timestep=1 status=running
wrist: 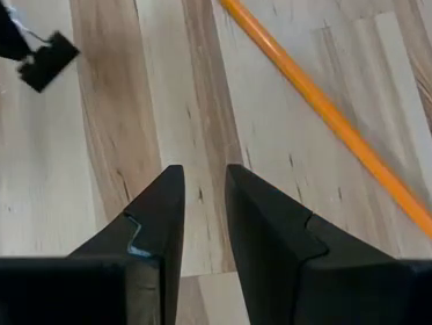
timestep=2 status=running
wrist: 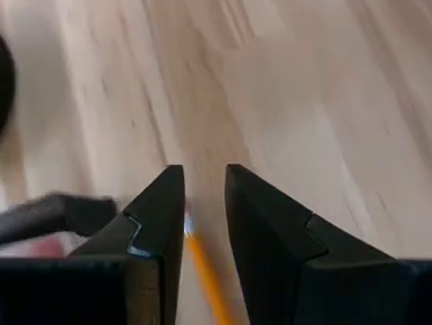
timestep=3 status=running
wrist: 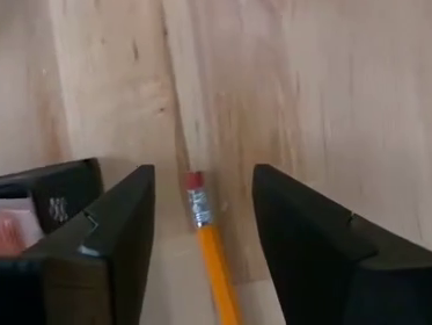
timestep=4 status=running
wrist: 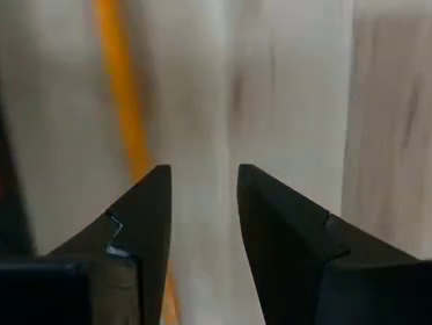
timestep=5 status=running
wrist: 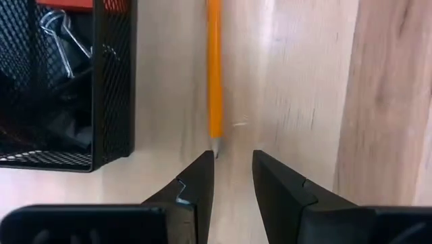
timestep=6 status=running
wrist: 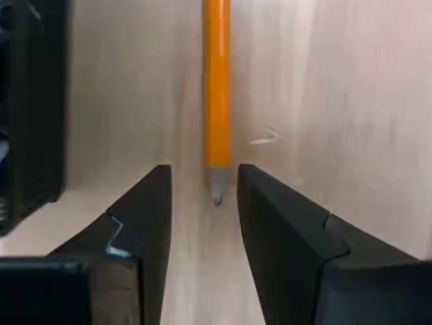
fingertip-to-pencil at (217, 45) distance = 0.041 m
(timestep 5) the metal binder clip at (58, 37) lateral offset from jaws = left 0.096 m
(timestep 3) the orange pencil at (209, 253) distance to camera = 0.137 m
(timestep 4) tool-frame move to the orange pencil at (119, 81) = left 0.030 m, then up 0.023 m, then forward 0.029 m
